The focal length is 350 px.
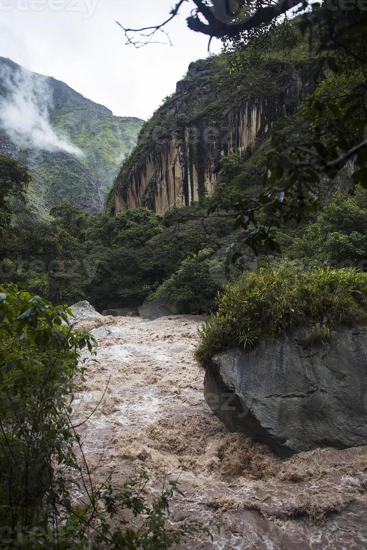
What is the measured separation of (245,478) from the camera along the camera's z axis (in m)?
4.26

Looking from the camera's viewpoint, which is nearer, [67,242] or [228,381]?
[228,381]

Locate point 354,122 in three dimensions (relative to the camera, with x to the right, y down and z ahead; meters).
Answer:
(0.93, -0.83, 1.88)

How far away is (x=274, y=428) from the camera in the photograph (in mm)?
4605

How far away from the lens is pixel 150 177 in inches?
1404

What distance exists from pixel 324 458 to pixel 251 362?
4.83ft

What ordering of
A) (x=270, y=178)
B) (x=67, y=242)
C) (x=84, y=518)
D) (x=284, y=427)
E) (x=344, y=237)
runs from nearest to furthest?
(x=270, y=178) → (x=84, y=518) → (x=284, y=427) → (x=344, y=237) → (x=67, y=242)

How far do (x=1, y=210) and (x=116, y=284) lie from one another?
919cm

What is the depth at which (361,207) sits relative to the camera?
1166cm

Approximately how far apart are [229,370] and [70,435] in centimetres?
343

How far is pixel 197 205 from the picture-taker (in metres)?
27.5

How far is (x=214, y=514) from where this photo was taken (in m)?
3.68

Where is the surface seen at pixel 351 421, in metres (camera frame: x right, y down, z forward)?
(2.19, 1.91, 4.52)

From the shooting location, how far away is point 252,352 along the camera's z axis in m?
5.14

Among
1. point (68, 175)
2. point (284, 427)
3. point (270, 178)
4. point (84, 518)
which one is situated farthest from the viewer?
point (68, 175)

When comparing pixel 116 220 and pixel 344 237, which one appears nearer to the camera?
pixel 344 237

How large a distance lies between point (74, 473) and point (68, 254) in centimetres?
1434

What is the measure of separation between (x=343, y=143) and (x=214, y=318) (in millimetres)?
4268

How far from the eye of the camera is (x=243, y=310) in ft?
17.7

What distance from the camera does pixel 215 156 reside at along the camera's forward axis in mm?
29219

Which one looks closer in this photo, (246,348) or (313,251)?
(246,348)

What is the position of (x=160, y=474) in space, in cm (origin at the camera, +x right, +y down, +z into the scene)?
(-29, 252, 438)

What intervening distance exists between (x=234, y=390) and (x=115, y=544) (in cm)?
318
